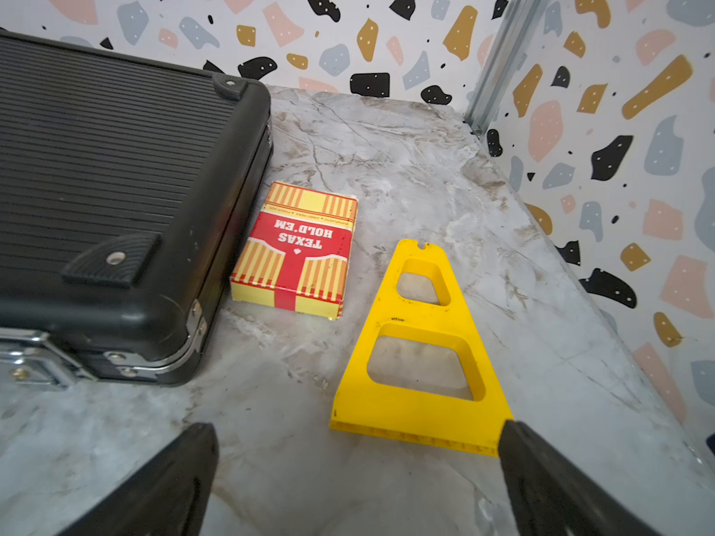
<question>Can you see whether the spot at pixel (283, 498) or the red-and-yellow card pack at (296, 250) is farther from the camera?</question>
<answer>The red-and-yellow card pack at (296, 250)</answer>
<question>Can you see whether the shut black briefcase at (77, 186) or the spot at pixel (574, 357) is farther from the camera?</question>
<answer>The spot at pixel (574, 357)</answer>
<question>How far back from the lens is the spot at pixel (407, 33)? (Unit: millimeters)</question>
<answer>386 mm</answer>
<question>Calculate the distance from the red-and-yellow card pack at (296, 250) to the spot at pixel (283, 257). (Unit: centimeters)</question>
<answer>1.0 cm</answer>
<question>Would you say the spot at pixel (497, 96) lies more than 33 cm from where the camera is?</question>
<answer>Yes</answer>
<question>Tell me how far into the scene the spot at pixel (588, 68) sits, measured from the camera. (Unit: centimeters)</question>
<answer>32.2 cm</answer>
